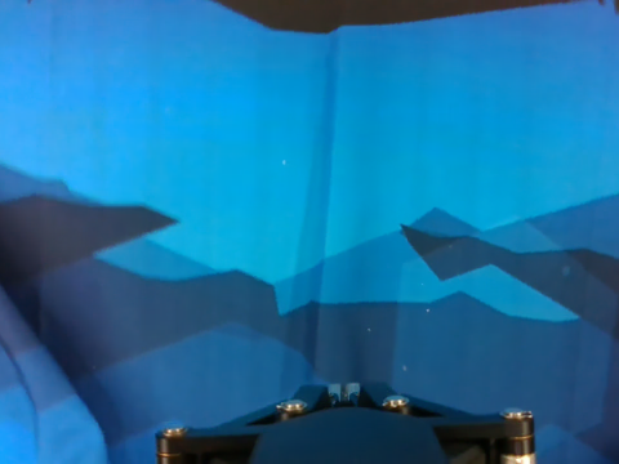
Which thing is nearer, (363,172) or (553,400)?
(363,172)

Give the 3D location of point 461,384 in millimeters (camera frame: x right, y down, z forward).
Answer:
(119, 120, 451)

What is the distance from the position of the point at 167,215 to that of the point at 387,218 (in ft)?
0.52

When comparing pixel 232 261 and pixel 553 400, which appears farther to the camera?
pixel 553 400

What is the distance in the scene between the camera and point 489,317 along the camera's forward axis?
0.45 metres

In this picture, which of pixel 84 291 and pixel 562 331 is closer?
pixel 84 291

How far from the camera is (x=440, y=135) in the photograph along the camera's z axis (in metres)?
0.43

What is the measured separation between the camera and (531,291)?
1.466ft

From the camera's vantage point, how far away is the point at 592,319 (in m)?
0.45

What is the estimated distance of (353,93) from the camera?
416mm

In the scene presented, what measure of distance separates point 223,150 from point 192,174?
0.090ft

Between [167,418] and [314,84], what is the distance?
0.26m

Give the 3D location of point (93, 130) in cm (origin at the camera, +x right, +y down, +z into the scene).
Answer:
(-14.4, -6.8, 40.3)

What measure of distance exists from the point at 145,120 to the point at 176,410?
0.680 feet

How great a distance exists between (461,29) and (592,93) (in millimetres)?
115

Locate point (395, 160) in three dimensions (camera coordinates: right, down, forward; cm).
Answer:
(6.3, -5.3, 42.5)

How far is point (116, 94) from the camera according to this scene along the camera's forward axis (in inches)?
15.83

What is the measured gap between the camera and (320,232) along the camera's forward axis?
0.43 metres

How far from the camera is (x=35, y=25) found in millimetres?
393

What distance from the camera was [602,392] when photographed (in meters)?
0.46

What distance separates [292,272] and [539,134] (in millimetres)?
214
